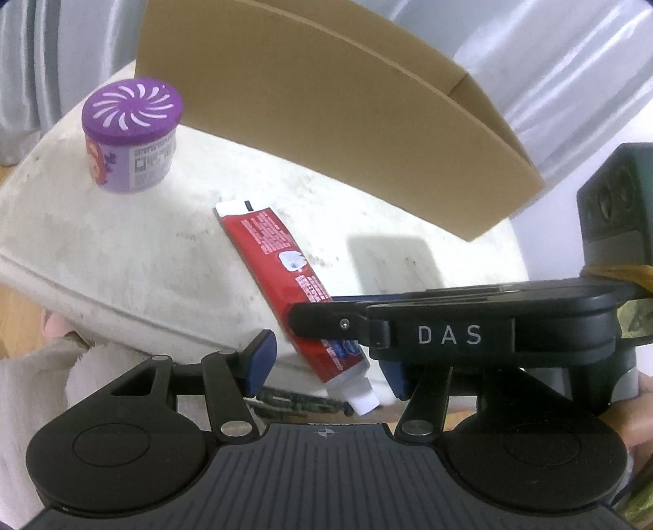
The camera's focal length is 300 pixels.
- Is the point at (210, 271) more distant from the camera than 300 mm?
A) Yes B) No
- B) No
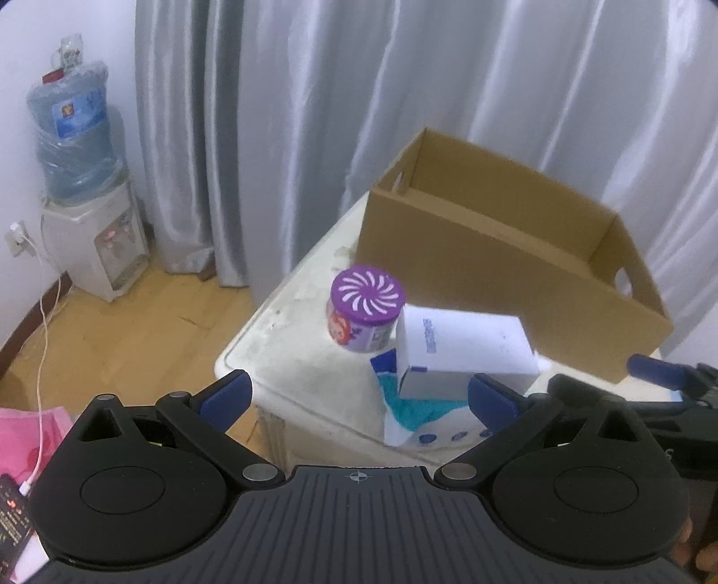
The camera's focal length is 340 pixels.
- Is the point at (308, 131) more distant from the camera than 300 mm?
A) No B) Yes
- B) Yes
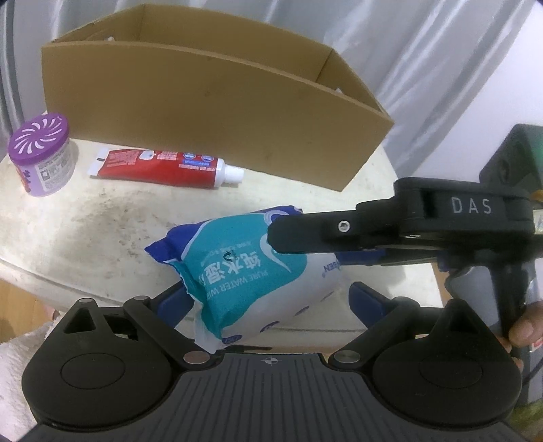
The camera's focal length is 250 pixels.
- Is the toothpaste tube at (163, 167) more distant from the camera than 130 mm?
A) Yes B) No
- A) Yes
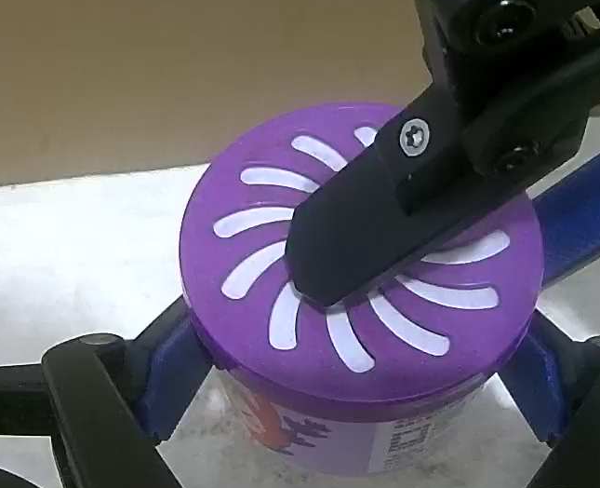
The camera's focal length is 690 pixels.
- Is the point at (364, 198) more distant from the camera than 50 mm?
A) No B) Yes
- B) Yes
